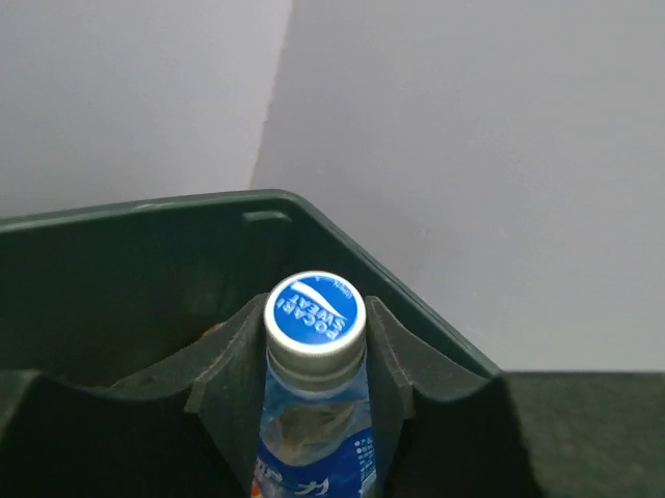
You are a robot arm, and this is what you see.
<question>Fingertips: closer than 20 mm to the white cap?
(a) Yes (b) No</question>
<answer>b</answer>
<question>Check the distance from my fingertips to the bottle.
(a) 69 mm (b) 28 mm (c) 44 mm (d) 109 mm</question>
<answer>c</answer>
